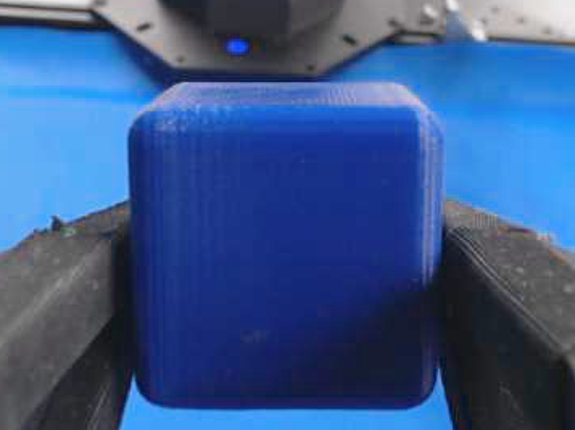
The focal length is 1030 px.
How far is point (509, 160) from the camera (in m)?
0.597
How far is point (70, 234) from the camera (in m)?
0.139
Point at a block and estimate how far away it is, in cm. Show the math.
Position in the image: (282, 247)
Opposite edges: (129, 245), (442, 245)
Apparent span = 442 − 129 = 313 px
True span ≈ 4.2 cm
Distance = focal length × true span / apparent span = 1030 × 4.2 / 313 = 13.8 cm
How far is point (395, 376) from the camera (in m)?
0.139
